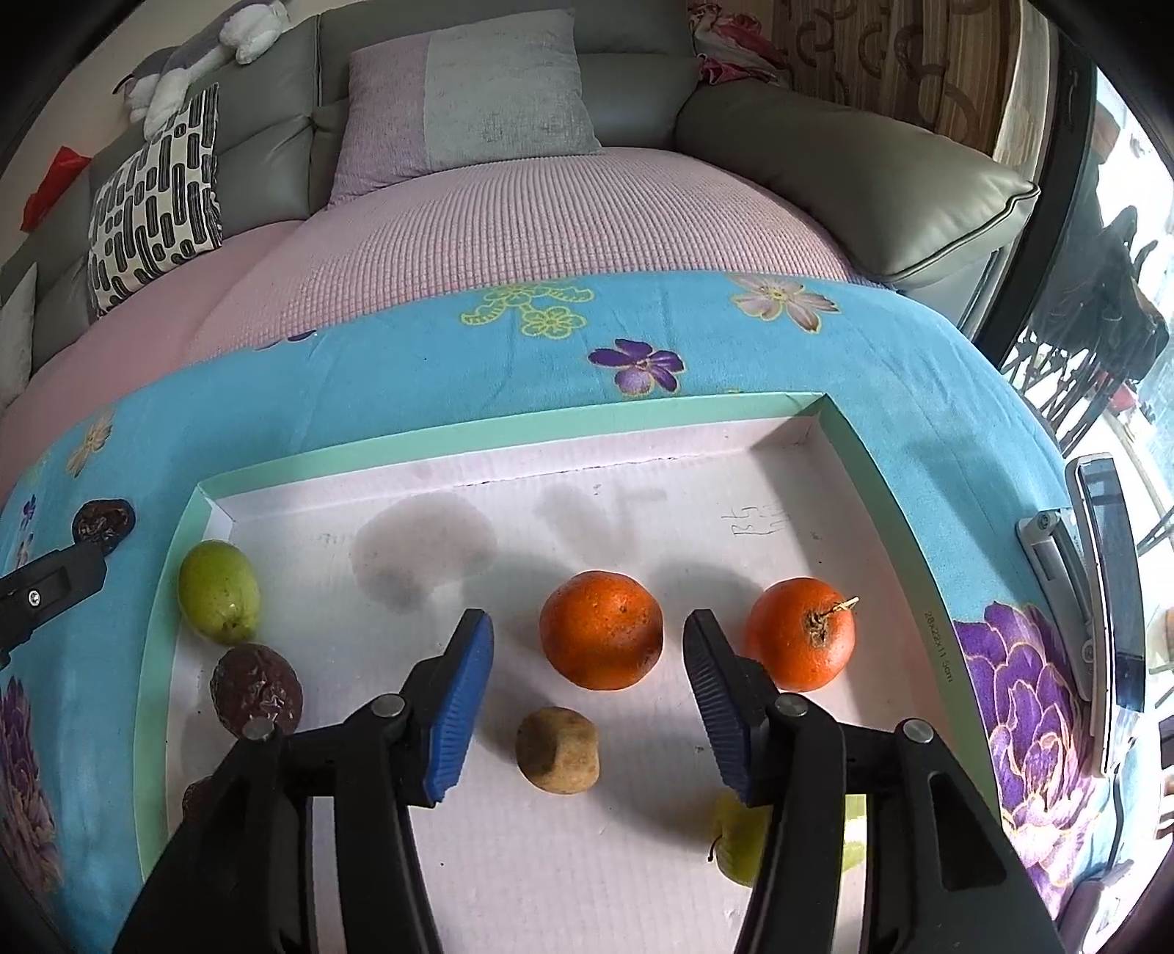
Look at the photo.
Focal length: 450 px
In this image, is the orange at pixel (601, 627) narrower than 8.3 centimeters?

yes

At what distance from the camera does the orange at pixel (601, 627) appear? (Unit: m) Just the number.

0.116

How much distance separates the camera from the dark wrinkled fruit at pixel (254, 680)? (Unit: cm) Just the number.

10.5

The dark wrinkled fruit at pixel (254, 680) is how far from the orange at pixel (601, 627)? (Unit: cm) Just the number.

11.1

